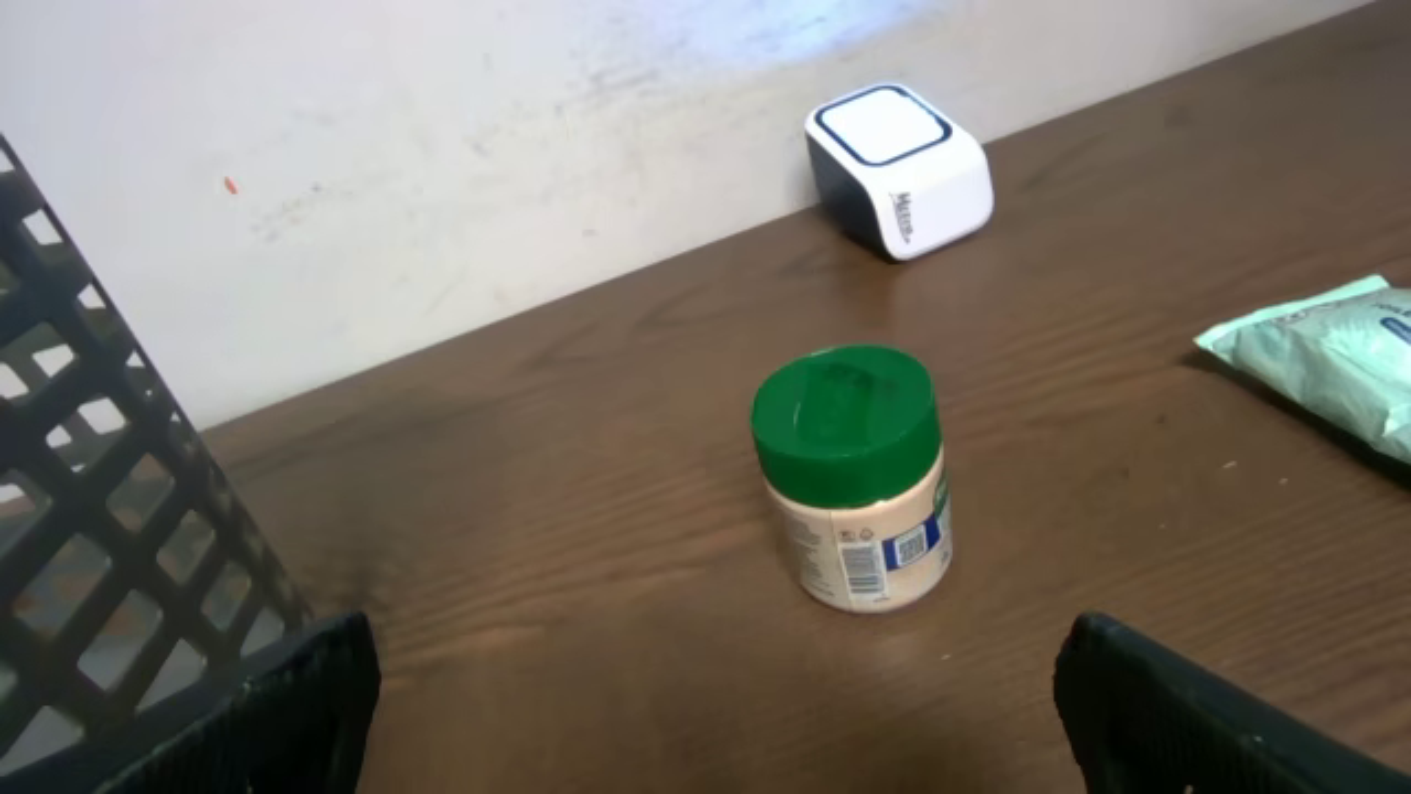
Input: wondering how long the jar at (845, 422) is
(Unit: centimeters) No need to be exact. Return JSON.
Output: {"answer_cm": 10}
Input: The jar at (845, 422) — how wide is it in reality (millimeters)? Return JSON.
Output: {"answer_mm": 61}
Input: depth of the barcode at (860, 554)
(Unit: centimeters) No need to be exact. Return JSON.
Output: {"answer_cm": 26}
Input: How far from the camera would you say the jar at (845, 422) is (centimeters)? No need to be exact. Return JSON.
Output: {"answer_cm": 25}
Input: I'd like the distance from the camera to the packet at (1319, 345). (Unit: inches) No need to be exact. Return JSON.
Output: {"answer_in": 11}
